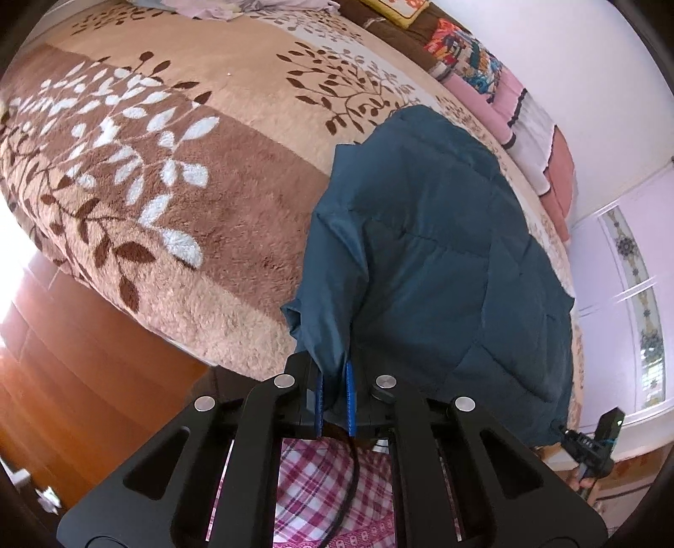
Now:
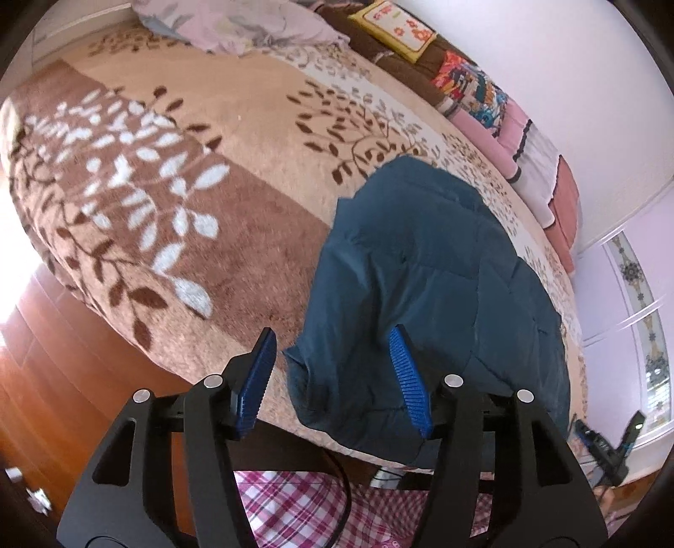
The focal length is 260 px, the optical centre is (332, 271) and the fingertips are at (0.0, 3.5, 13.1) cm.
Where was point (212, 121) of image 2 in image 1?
[201, 78]
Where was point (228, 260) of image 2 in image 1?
[218, 208]
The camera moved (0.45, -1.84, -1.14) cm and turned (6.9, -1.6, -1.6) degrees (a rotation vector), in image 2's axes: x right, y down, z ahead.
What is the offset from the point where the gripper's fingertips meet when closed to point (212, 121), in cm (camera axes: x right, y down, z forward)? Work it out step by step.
In image 1: (201, 78)
Lens distortion: too large to triangulate
Estimated depth: about 23.2 cm
Right of the camera: about -13.4 cm
Down from the camera: about -16.8 cm
Offset = (right, down, depth) - fingertips = (-13.4, -16.8, 23.2) - (0.0, 3.5, 13.1) = (-13.4, -20.3, 10.1) cm
Would closing now pinch that exact spot? no
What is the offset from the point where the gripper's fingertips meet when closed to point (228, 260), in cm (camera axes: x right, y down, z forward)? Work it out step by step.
In image 1: (218, 208)
Lens distortion: too large to triangulate
Estimated depth: about 18.9 cm
Right of the camera: about -8.1 cm
Down from the camera: about -0.8 cm
Offset = (right, down, depth) - fingertips = (-8.1, -0.8, 18.9) - (0.0, 3.5, 13.1) = (-8.1, -4.3, 5.8) cm
Would closing now pinch that exact spot? no
